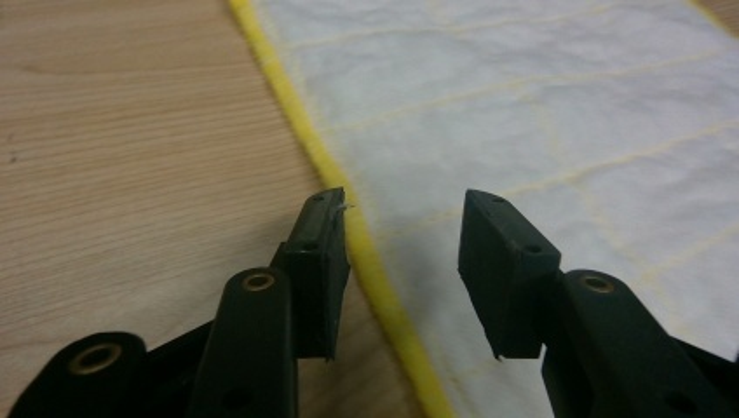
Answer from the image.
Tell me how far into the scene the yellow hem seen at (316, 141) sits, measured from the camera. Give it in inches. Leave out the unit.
5.3
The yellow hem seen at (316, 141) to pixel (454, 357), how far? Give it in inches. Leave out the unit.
3.3
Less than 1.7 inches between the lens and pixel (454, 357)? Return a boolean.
False
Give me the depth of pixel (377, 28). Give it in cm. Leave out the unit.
17.5
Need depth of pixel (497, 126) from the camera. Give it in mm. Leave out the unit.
156
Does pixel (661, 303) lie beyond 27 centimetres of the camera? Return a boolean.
False
